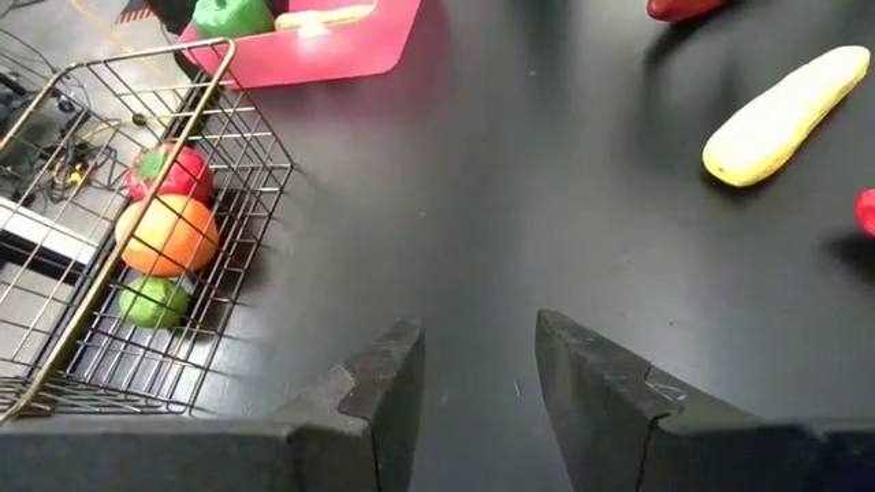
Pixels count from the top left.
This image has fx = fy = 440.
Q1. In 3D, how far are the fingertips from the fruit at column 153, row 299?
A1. 11.9 inches

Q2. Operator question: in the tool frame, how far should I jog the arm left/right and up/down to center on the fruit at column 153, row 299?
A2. 8.6 inches to the left; 3.4 inches down

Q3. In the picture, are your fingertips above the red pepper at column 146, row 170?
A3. no

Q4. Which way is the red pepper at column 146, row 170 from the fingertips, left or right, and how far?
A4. 10.8 inches to the left

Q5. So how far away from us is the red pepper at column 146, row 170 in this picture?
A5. 15.4 inches

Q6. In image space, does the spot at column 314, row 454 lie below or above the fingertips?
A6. below

